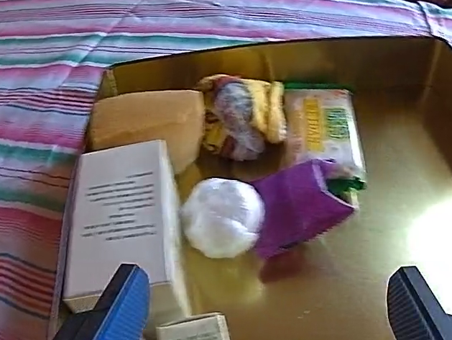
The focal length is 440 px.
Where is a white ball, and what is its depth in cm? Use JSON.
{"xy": [220, 216], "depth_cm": 22.6}
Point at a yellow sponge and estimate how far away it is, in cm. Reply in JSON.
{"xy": [144, 119], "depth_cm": 26.1}
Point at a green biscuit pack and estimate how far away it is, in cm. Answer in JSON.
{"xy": [325, 128], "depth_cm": 30.7}
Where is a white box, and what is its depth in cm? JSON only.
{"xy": [121, 218], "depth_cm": 20.7}
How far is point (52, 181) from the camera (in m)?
0.30
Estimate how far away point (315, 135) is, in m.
0.30
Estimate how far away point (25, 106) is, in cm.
36.7
